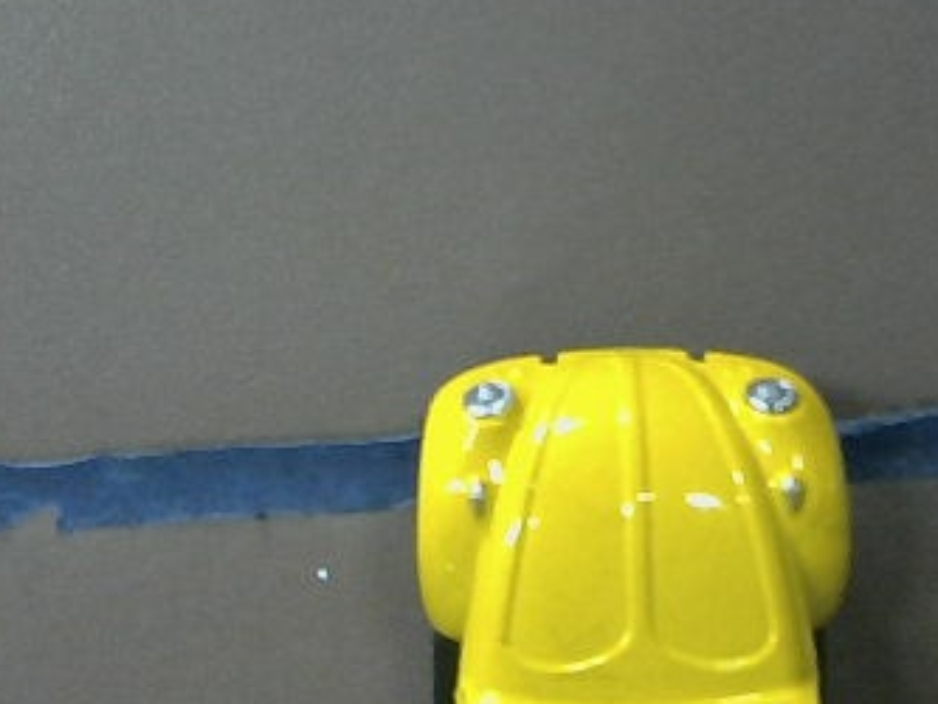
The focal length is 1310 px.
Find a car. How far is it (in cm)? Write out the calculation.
Location: (632, 508)
Endpoints: (420, 590), (834, 609)
Apparent size = sqrt((834 - 420)**2 + (609 - 590)**2) = 414 px
True size ~ 4.5 cm
Depth = focal length * true size / apparent size = 1310 * 4.5 / 414 = 14.2 cm
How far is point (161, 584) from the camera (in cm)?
16.8
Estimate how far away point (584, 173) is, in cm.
16.9
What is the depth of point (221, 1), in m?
0.172
